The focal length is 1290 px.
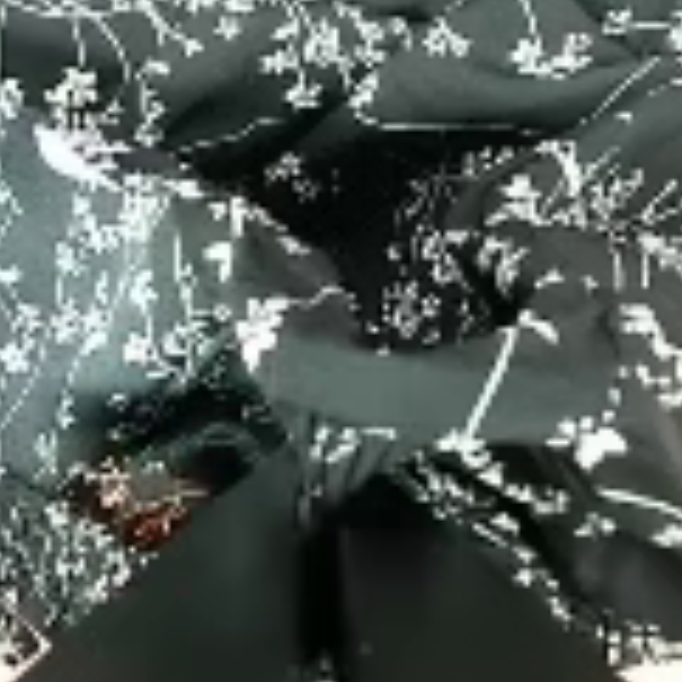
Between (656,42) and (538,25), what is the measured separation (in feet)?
0.09

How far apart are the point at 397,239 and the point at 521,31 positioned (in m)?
0.05

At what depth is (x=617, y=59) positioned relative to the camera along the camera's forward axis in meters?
0.29

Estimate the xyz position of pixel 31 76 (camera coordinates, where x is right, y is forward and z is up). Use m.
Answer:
(-0.070, 0.287, 0.060)

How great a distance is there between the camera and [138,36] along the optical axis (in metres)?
0.28

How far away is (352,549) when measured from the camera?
136 millimetres

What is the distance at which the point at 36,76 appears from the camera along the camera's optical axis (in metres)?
0.29

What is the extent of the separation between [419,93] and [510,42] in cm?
2.3

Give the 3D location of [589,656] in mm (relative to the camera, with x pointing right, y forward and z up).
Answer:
(21, 114, -27)

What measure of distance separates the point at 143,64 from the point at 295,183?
4.3 cm

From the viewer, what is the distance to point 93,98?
288 mm

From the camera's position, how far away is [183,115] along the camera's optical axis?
0.29 m

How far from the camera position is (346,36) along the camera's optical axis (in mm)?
288

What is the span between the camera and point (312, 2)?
0.954 ft

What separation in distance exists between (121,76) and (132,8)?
0.050 ft

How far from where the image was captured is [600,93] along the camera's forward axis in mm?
287

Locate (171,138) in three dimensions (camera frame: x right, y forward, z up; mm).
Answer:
(-38, 292, 46)
